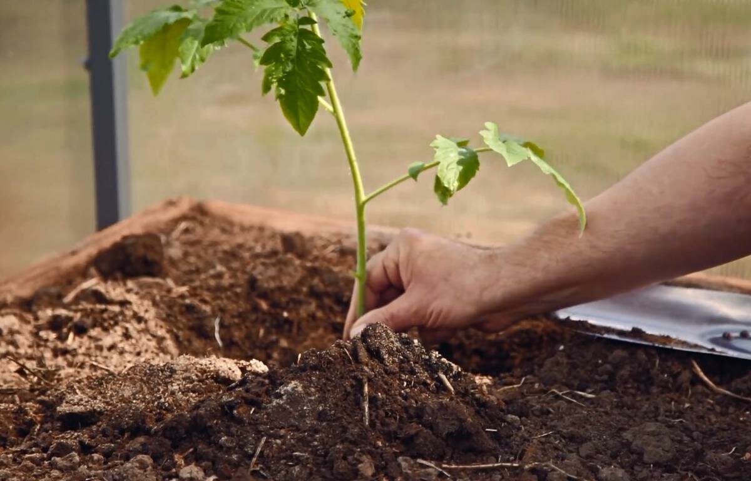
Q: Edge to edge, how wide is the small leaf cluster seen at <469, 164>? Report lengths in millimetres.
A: Approx. 65 millimetres.
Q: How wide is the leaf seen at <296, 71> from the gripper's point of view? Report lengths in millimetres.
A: Approx. 44 millimetres.
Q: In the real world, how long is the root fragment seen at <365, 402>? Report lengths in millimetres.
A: Approx. 33 millimetres.
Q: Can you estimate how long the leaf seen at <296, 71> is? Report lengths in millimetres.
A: Approx. 74 millimetres.
